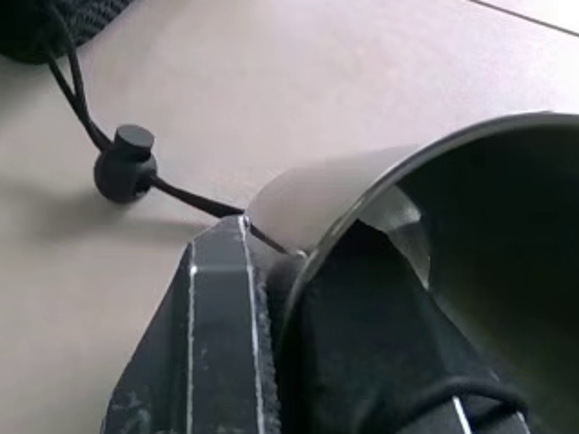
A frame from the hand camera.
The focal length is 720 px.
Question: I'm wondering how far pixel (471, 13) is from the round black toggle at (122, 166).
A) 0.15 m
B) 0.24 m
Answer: A

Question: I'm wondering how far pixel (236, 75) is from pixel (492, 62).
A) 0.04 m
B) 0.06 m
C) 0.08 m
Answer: C

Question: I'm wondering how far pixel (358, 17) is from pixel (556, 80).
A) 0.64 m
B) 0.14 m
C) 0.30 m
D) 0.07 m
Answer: D

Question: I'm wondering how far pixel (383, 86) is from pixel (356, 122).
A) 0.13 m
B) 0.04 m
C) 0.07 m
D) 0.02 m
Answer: D

